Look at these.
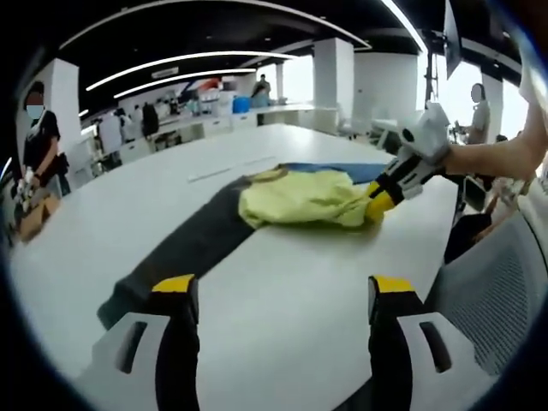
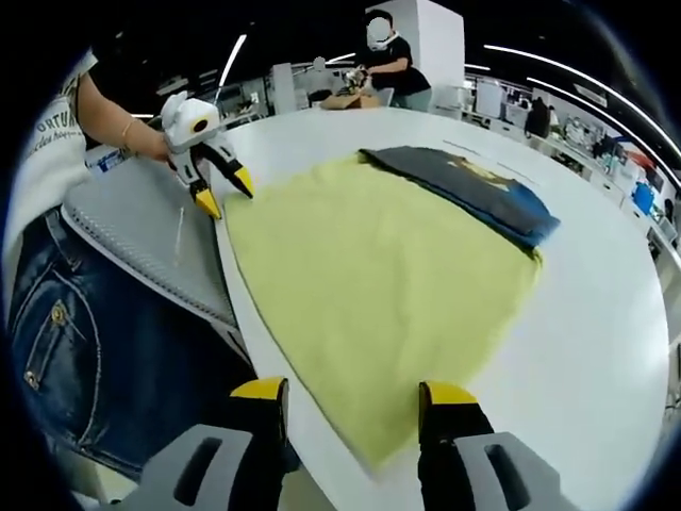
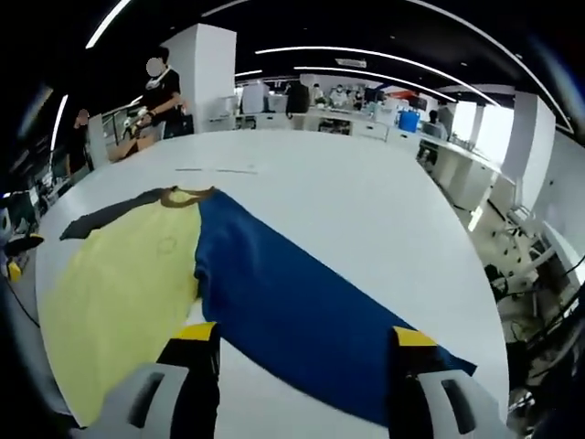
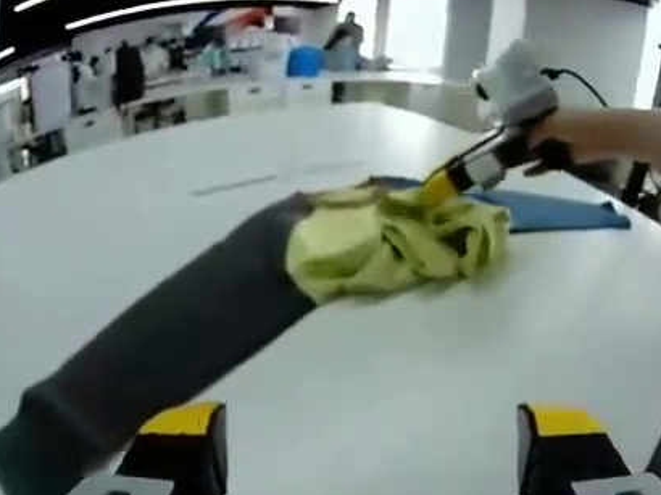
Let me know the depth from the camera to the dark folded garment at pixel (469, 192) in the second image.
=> 0.263 m
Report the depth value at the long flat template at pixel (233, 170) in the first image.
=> 0.529 m
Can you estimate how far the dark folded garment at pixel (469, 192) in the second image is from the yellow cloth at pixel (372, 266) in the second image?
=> 0.199 m
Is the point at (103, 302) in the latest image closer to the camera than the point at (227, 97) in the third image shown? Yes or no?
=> Yes
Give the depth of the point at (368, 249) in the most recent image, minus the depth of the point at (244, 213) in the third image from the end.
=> 0.053 m
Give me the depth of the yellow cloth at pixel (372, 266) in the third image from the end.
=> 0.182 m
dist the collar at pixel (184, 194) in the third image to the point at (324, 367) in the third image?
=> 0.369 m
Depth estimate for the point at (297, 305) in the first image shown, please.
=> 0.195 m
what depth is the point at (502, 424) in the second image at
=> 0.090 m
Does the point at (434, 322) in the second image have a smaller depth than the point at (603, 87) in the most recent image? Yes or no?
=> Yes
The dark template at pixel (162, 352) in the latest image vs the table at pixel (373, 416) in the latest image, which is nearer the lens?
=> The table
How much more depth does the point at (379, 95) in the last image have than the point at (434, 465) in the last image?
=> 2.631 m
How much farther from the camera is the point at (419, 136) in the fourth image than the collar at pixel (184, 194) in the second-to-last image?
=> 0.455 m
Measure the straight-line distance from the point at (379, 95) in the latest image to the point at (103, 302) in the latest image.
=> 2.943 m
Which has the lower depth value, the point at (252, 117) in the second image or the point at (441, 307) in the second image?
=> The point at (441, 307) in the second image
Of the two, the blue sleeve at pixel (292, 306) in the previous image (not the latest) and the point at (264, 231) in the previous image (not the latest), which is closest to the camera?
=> The blue sleeve at pixel (292, 306) in the previous image (not the latest)
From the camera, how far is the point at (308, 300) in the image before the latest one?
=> 0.166 m
